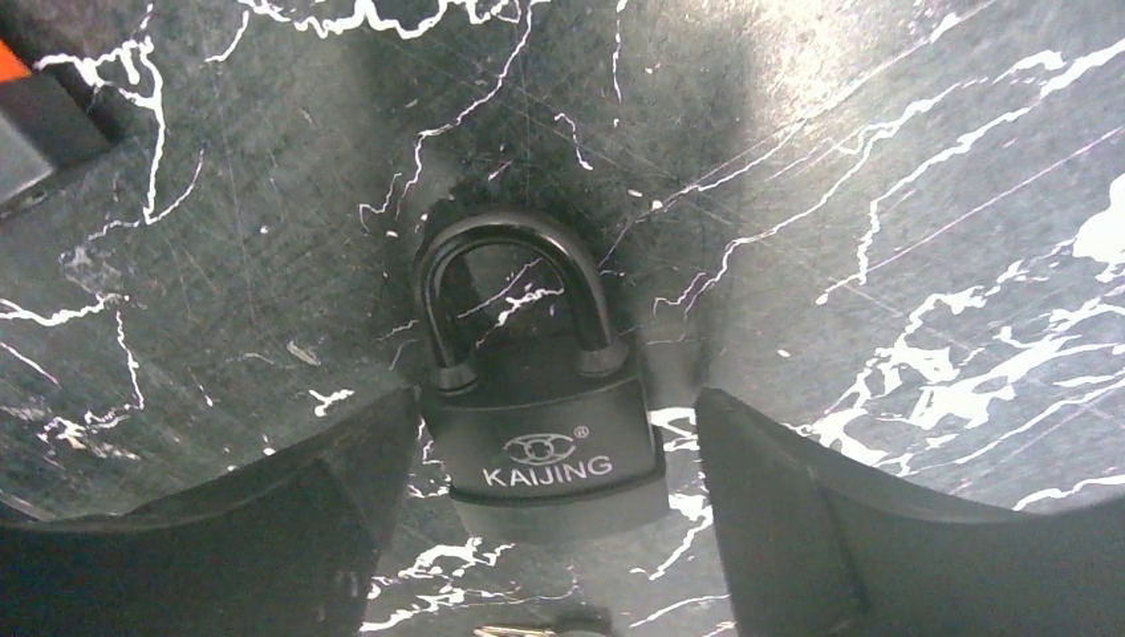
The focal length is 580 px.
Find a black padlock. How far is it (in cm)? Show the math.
Position in the image: (532, 410)
Opposite edges: (419, 408), (634, 349)
Size in the image = √((634 − 419)² + (408 − 349)²) = 223 px
Actual size ≈ 5.2 cm
Distance from the camera = focal length × actual size ÷ size in the image = 580 × 5.2 ÷ 223 = 13.5 cm
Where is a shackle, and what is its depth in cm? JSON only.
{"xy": [510, 226], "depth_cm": 11.4}
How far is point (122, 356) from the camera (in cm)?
15.6
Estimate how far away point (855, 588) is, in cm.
6.9
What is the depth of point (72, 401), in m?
0.168
